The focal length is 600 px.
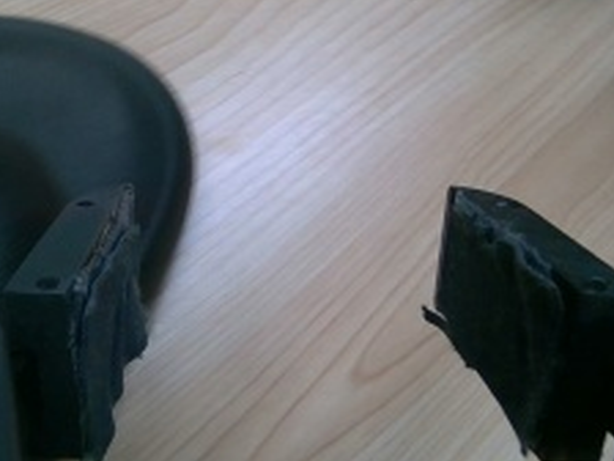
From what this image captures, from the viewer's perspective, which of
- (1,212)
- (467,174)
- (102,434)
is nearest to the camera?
(102,434)

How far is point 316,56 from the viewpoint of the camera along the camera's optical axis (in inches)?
8.13

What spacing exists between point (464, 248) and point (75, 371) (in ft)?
0.207

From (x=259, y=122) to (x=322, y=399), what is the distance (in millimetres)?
87

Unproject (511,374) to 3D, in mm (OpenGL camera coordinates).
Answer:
(28, -20, -88)

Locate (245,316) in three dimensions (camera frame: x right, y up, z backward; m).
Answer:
(-0.017, -0.024, -0.164)

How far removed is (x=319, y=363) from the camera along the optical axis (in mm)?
165

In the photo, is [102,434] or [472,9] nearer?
[102,434]

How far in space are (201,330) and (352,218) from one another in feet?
0.192

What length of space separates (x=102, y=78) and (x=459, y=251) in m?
0.125

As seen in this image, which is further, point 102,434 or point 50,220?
point 50,220

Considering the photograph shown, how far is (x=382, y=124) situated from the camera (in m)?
0.202

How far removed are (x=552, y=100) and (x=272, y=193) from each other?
0.115 m

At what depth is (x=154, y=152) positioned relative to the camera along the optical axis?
0.171 m

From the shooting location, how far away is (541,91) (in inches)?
8.97

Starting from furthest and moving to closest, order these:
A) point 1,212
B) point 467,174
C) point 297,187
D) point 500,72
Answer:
point 500,72, point 467,174, point 297,187, point 1,212

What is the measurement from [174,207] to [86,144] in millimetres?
32

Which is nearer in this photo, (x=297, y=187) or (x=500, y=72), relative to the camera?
(x=297, y=187)

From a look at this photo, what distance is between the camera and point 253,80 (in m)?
0.195

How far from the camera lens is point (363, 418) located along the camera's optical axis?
0.534 ft

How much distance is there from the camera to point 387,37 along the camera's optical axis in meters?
0.219

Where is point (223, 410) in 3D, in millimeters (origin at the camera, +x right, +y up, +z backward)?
(-22, -46, -153)

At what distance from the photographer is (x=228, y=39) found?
0.199 metres
